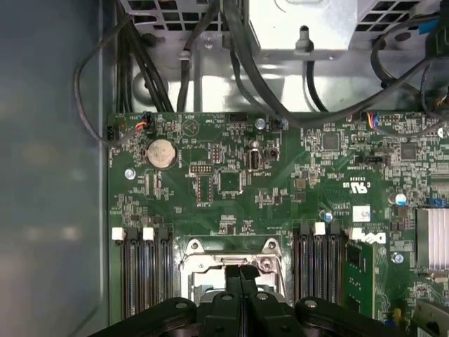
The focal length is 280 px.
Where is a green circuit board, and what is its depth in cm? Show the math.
Pixel: (228, 180)
Edges: (109, 217), (415, 220)
Apparent size = √((415 - 109)² + (220 - 217)²) = 306 px
Real size ≈ 22.5 cm
Depth = focal length · real size / apparent size = 280 · 22.5 / 306 = 20.6 cm
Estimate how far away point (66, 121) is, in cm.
15.3
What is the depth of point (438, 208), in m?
0.198
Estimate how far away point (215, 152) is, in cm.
20.2
